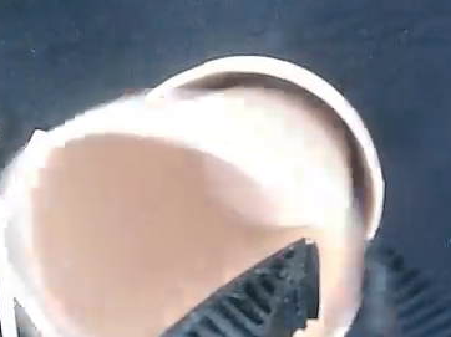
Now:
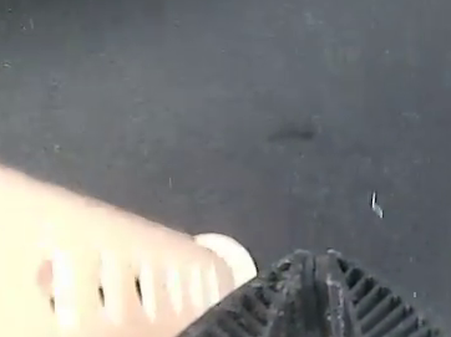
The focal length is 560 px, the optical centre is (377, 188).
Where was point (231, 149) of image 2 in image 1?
out of view
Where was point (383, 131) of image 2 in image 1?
out of view
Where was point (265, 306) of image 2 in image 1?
on the gripper
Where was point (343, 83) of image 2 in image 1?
out of view
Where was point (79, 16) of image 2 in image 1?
out of view
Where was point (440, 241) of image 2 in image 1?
out of view
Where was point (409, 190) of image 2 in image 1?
out of view
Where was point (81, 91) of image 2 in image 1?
out of view
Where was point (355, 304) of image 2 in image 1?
on the gripper
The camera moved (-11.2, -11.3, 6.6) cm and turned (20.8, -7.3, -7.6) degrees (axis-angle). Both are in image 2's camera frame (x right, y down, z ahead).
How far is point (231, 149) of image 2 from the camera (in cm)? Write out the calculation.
Same point in image 1: out of view, so can't triangulate
Estimated depth ≈ 21.7 cm
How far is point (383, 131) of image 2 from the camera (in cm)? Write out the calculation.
Same point in image 1: out of view, so can't triangulate
Estimated depth ≈ 21.6 cm
